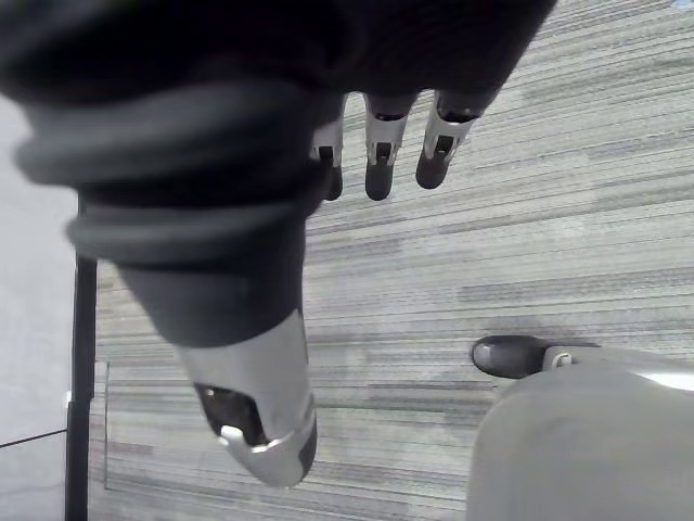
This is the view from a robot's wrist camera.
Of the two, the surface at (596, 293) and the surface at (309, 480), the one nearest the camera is the surface at (596, 293).
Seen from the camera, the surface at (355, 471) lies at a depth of 61.9cm.
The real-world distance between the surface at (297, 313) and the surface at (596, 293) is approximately 62.9cm.
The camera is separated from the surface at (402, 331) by 62.3cm.
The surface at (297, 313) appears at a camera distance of 6.4cm.
